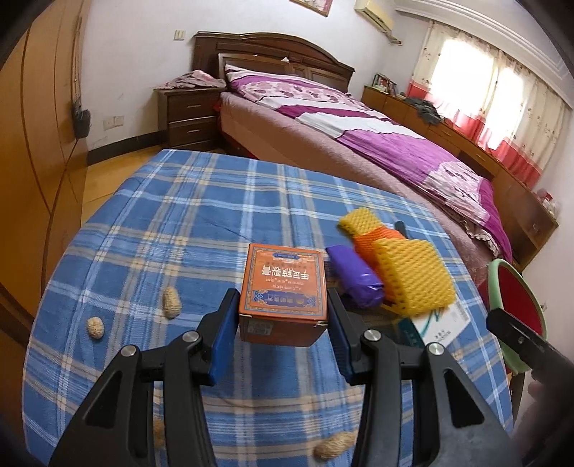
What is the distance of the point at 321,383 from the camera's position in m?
0.142

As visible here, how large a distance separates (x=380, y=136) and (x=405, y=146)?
230 millimetres

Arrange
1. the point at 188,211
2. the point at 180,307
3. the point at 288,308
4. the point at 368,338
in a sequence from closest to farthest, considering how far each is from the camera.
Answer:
the point at 368,338 < the point at 288,308 < the point at 180,307 < the point at 188,211

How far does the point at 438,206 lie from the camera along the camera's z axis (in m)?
0.665

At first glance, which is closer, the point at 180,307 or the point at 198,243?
the point at 180,307

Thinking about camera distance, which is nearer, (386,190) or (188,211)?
(188,211)

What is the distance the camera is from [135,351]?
2.40 inches

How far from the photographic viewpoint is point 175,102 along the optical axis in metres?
1.145

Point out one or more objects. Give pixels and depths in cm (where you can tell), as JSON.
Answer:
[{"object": "nightstand", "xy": [190, 119], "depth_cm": 130.0}, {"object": "purple wrapper", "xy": [353, 275], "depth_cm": 19.0}, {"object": "white-and-teal carton", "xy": [441, 322], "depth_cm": 16.0}, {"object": "small orange box", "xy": [284, 289], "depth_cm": 11.0}, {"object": "bed", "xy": [359, 126]}, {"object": "blue checked tablecloth", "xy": [179, 223], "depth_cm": 22.8}]

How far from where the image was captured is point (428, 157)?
103.8 centimetres

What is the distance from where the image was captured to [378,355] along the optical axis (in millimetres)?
65

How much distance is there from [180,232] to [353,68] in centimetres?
320.7

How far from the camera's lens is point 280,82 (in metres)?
1.504

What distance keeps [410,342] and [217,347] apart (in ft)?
0.563

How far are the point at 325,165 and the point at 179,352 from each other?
3.046 ft

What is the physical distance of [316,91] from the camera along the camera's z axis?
1712mm

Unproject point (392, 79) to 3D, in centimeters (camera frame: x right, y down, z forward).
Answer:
(175.1, -255.4, 256.7)

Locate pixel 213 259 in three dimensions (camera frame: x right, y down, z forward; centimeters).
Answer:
(-6.9, 2.1, 20.6)
